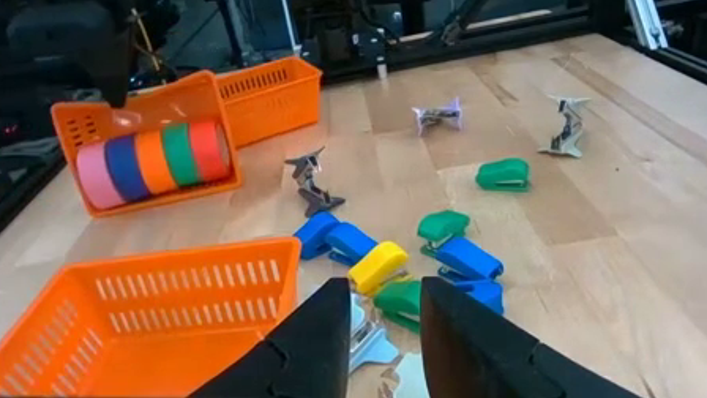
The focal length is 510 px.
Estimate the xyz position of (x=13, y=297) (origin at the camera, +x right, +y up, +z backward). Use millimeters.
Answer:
(-275, -80, -398)

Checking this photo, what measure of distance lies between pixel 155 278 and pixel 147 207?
212 millimetres

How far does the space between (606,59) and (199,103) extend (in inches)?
19.07

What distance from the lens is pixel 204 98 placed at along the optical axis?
0.486 m

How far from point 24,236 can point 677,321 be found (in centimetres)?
53.9

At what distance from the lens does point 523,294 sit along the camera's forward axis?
31.0cm

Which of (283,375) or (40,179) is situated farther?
(40,179)

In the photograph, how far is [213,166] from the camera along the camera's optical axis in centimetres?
48.7

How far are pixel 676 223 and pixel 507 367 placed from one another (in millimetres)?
336

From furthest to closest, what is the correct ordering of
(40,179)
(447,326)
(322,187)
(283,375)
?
(40,179)
(322,187)
(447,326)
(283,375)

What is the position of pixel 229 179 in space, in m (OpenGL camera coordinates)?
(-0.127, 0.020, -0.518)

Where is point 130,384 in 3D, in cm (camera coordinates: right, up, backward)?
(-13.1, -10.9, -29.1)

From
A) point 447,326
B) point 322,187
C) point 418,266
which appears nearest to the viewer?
point 447,326

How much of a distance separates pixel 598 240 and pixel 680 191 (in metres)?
0.086

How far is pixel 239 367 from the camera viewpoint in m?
0.065

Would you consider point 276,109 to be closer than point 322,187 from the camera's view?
No

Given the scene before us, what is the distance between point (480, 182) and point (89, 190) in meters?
0.358

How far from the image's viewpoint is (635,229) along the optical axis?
0.344 m

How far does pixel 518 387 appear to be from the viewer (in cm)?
6.2

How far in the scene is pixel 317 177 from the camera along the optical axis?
1.602 feet

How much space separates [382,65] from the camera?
71.7 cm

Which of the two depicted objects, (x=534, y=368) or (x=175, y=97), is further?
(x=175, y=97)

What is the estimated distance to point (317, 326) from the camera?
79mm
